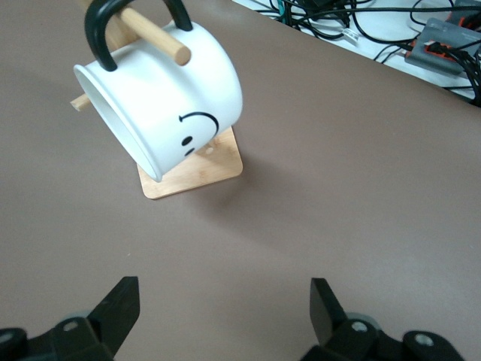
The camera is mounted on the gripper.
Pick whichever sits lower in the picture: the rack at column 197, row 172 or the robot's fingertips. the robot's fingertips
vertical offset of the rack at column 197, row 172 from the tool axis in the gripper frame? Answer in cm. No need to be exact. up 5 cm
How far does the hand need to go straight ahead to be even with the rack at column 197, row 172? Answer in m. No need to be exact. around 0.30 m
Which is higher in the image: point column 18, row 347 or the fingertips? the fingertips
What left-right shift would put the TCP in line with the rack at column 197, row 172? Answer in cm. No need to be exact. left 6 cm
